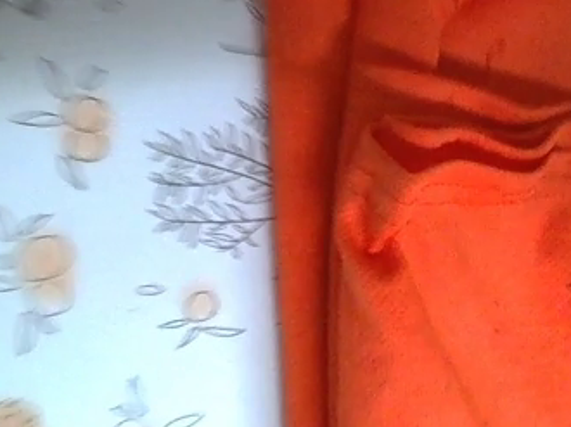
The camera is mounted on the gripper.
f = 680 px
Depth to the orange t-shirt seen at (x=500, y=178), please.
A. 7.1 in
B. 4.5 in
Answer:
A
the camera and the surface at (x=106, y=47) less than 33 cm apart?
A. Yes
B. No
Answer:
A
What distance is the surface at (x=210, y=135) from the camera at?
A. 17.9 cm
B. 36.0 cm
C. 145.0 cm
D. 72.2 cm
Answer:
A
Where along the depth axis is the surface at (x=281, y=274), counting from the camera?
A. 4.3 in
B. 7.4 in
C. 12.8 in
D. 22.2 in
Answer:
B
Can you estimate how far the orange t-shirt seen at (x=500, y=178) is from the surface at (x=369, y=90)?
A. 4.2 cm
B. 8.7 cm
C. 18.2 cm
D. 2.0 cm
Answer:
A
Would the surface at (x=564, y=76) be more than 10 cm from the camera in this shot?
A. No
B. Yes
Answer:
B
